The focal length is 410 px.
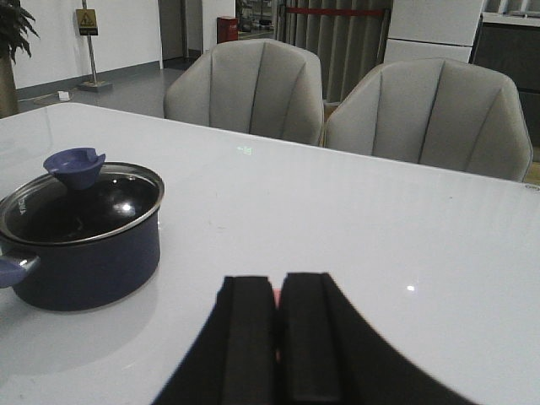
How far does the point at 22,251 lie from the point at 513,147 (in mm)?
957

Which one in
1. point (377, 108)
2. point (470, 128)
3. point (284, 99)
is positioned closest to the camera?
point (470, 128)

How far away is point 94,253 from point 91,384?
115 mm

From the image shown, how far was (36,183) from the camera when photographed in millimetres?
495

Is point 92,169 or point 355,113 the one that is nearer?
point 92,169

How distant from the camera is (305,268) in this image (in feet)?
1.711

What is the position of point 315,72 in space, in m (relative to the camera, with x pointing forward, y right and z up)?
(1.155, 0.132, 0.335)

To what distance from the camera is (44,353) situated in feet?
1.263

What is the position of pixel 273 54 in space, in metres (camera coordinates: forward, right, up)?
(1.218, 0.018, 0.405)

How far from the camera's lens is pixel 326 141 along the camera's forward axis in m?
1.097

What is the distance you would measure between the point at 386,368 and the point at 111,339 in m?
0.395

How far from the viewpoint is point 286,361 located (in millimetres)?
74

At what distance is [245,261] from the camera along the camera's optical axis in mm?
529

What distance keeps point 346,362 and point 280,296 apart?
3.6 cm

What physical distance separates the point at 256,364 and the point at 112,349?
0.373 meters

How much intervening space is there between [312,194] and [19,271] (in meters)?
0.453

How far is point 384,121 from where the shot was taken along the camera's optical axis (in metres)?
1.111

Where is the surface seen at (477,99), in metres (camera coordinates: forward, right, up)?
(1.019, 0.509, 0.228)

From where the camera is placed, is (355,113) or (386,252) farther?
(355,113)

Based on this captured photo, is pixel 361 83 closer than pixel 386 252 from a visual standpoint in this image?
No

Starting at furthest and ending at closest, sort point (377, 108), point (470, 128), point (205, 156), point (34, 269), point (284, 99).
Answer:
point (284, 99), point (377, 108), point (470, 128), point (205, 156), point (34, 269)

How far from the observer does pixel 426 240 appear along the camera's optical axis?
0.596 m

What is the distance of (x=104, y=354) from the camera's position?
1.272 feet
